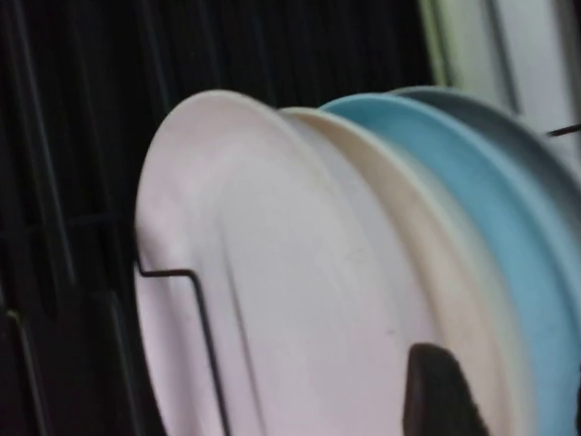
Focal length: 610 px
Measured from the camera, the farther of the point at (423, 351) and the point at (443, 83) is the point at (443, 83).
In the comparison between the point at (204, 71) and the point at (415, 71), the closer to the camera is the point at (204, 71).
The image puts the point at (571, 150) at a depth of 14.5 inches.
The z-distance from the camera to the point at (24, 184) is 11.8 inches.
Seen from the camera, the point at (173, 4) lies at a depth of 13.4 inches.
distance from the point at (24, 184) to the point at (443, 83) is roughly 10.6 inches
